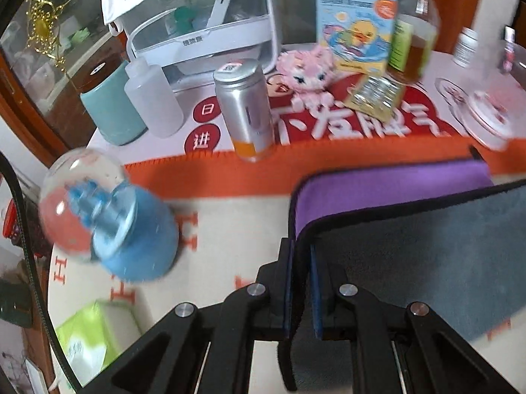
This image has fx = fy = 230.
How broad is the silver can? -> about 0.049 m
